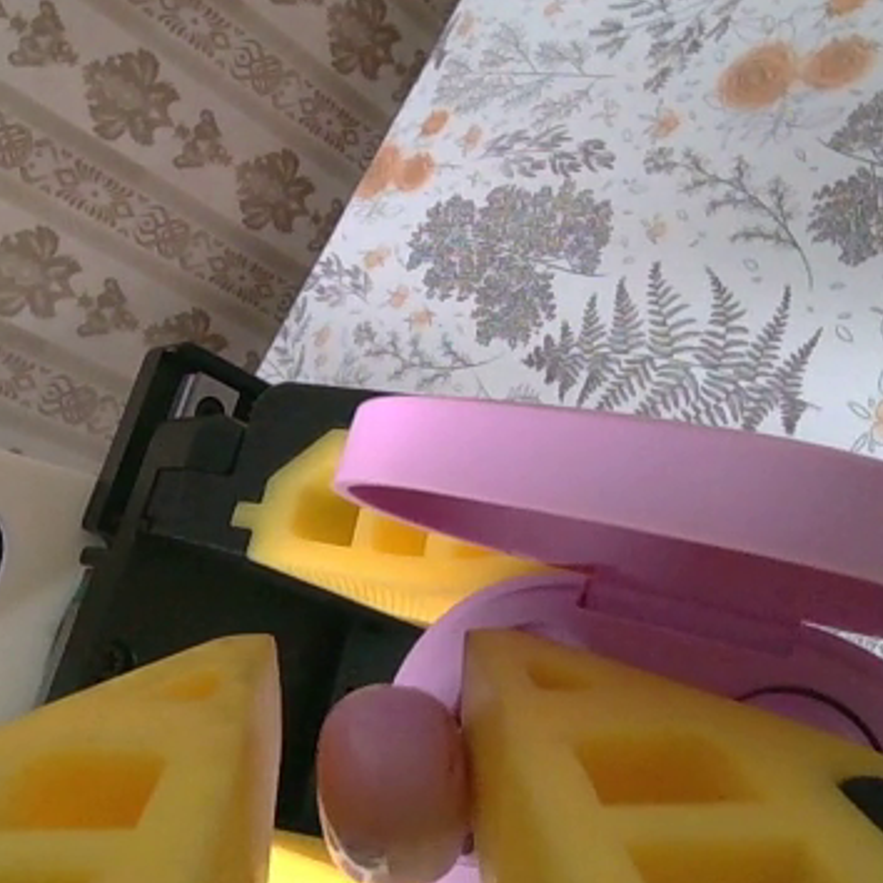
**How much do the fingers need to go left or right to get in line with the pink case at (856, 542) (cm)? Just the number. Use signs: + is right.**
+3.0

